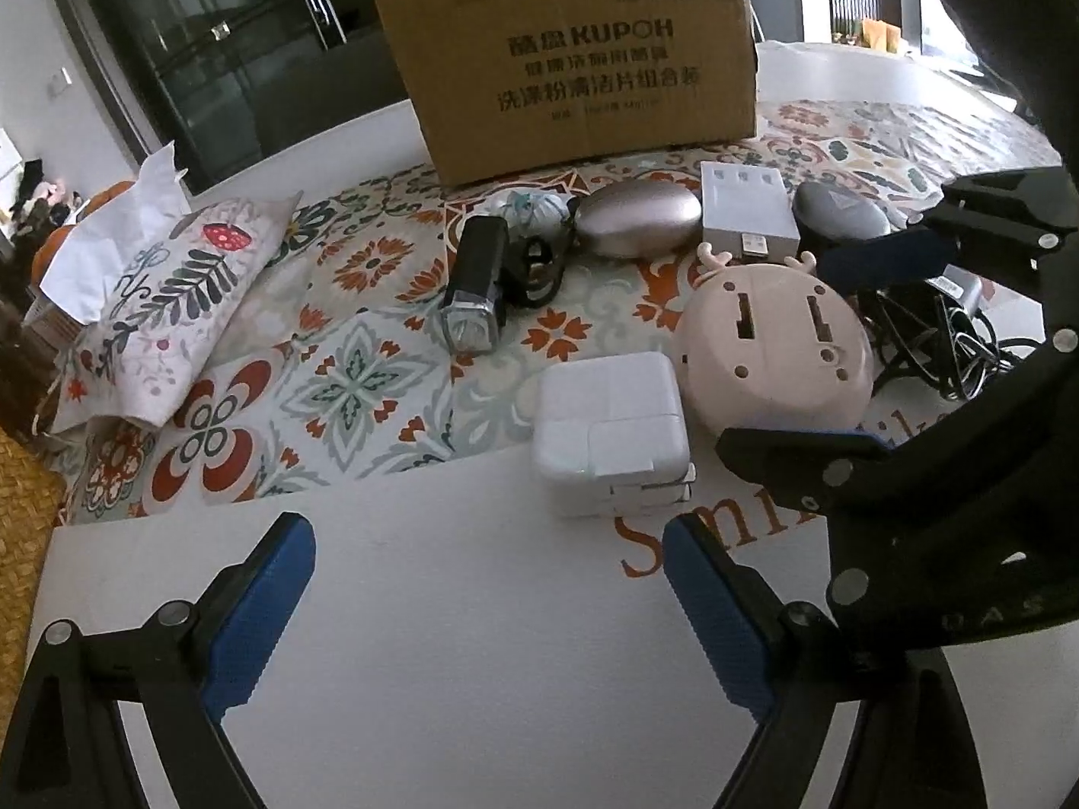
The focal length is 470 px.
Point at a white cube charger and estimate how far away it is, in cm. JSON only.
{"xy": [609, 444], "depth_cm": 12.3}
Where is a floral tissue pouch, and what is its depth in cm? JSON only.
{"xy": [135, 362], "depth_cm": 19.8}
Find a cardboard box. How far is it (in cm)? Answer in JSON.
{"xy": [537, 56], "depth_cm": 22.4}
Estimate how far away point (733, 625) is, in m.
0.070
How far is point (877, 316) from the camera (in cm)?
14.3
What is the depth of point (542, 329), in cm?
19.8
